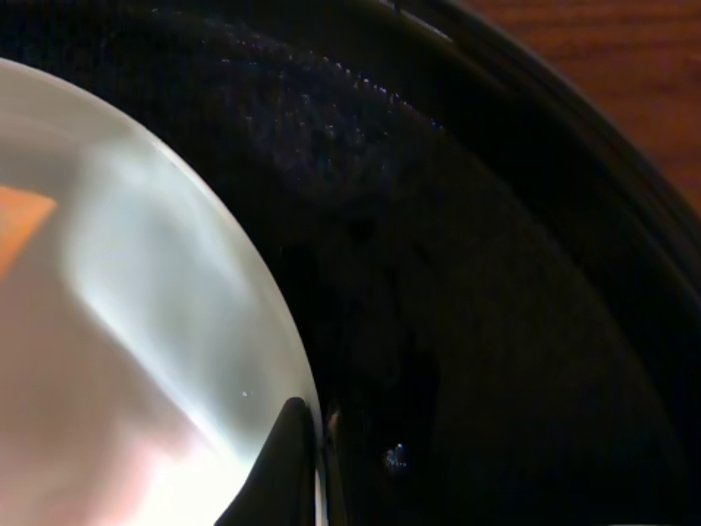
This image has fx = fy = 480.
Looking at this photo, what's the depth of the surface at x=322, y=225 (cm)? No need to be exact.
11cm
Along the viewing direction, how far away is the surface at x=301, y=357 (cm)? No need to be exact.
11cm
Let me know whether the surface at x=149, y=420 is farther from the camera than 20cm.
No
Tell me if the surface at x=415, y=211 is nearer to the camera than 15cm.
Yes
What's the distance between the surface at x=181, y=110 and the surface at x=590, y=352 (cm)? No need to be exact.
11cm
I'd like the distance from the camera to the surface at x=124, y=309. Report lengths in cm. No need to be exact.
10cm
what is distance of the surface at x=590, y=352 to the camera
Report lengths in cm. No need to be exact.
12cm
Guess how far the surface at x=181, y=110 is from the lens. Report lengths in cm. No need to be exact.
11cm
